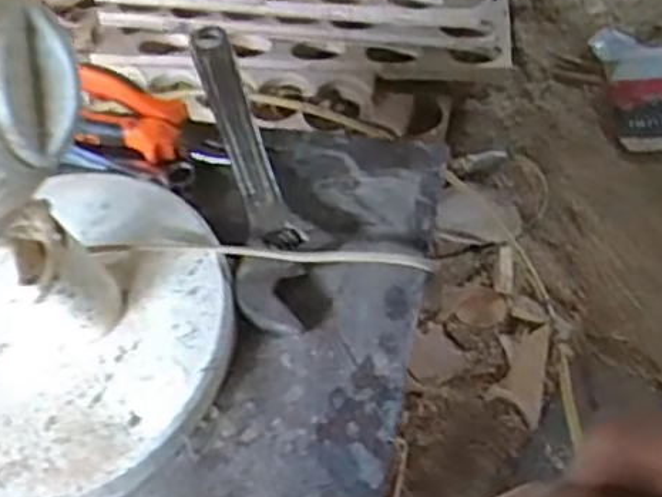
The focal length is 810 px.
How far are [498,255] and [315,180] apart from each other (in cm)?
38.0

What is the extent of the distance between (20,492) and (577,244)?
2.093 ft

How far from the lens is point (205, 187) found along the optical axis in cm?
51.9

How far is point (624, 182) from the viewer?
902mm

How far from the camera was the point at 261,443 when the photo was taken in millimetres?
413

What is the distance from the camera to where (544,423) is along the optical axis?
2.355ft

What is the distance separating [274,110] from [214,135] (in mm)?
477

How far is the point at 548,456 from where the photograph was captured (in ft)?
2.326

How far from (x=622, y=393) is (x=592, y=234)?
0.202m

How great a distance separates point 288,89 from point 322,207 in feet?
1.755

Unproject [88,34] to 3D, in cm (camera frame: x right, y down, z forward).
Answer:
(-33.4, -29.7, 114.4)

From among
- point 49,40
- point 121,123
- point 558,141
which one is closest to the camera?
point 49,40

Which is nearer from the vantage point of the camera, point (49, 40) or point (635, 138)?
point (49, 40)

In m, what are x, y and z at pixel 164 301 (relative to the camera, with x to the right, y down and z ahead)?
(-0.089, 0.028, 0.441)

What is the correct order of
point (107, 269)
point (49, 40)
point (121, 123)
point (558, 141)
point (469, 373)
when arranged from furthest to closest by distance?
point (558, 141), point (469, 373), point (121, 123), point (107, 269), point (49, 40)

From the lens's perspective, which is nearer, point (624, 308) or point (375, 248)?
point (375, 248)

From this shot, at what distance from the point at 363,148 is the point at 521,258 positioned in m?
0.353

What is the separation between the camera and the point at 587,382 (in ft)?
2.453

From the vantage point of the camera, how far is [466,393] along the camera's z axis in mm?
752

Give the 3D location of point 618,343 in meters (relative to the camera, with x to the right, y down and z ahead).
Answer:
(0.284, 0.095, 0.778)

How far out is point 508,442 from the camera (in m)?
0.722

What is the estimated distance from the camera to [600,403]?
72.6 centimetres

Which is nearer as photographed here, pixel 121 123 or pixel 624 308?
pixel 121 123
